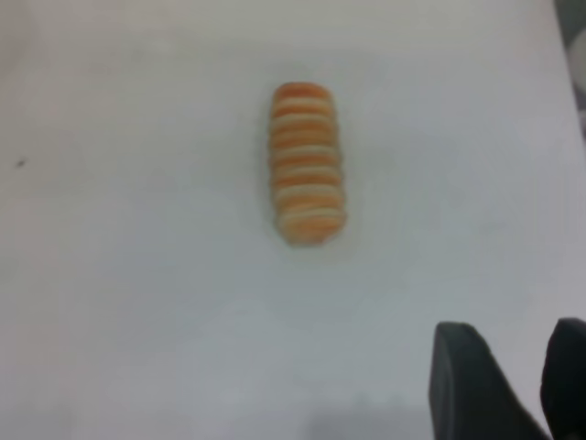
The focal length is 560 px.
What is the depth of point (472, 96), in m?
0.53
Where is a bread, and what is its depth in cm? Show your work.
Location: (308, 164)
Endpoints: (269, 166), (342, 161)
Apparent size = sqrt((342 - 269)^2 + (166 - 161)^2) = 73 px
Actual size: about 6.2 cm
Depth = focal length * actual size / apparent size = 560 * 6.2 / 73 = 47.6 cm
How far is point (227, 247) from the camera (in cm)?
47.0
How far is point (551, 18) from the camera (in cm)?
56.1
